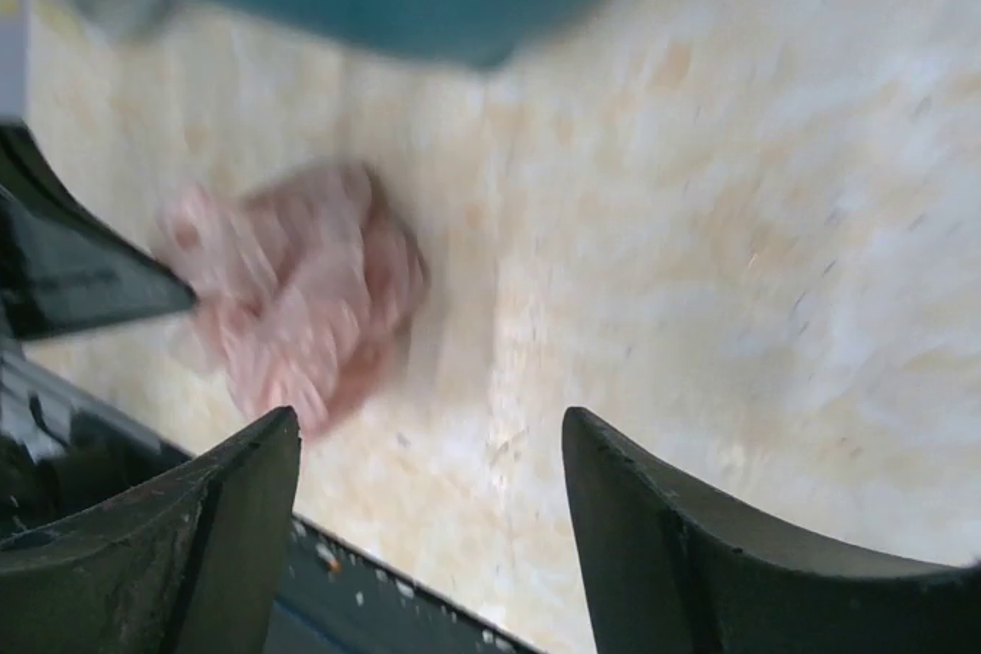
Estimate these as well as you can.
1. If the camera turned away from the trash bag at <295, 291> by mistake, from which edge of the view would the trash bag at <295, 291> leave, left or right?
left
2. Would a small pan to the left move the trash bag at <295, 291> closer to the edge of the picture?
no
